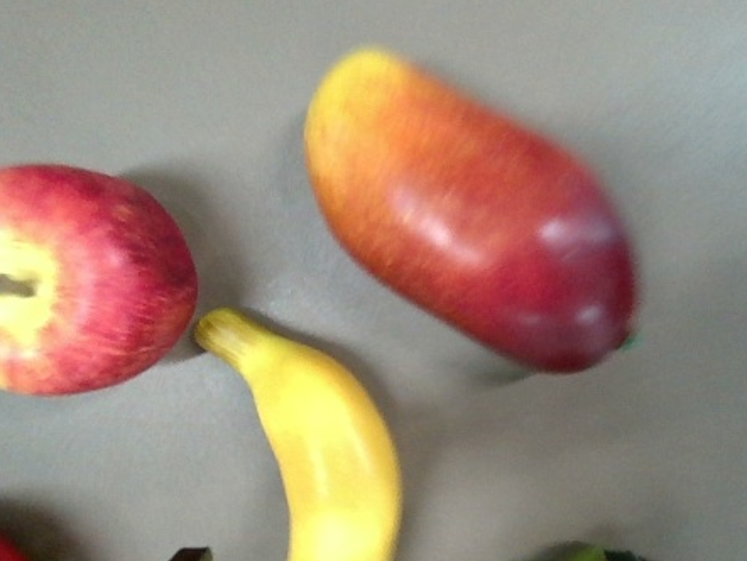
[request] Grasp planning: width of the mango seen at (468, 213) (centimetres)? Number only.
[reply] 6.2
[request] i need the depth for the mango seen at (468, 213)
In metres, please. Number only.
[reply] 0.181
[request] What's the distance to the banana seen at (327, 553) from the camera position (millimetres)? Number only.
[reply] 213
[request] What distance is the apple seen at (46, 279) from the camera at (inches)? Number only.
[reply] 7.0
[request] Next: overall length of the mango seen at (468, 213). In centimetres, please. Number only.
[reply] 11.6
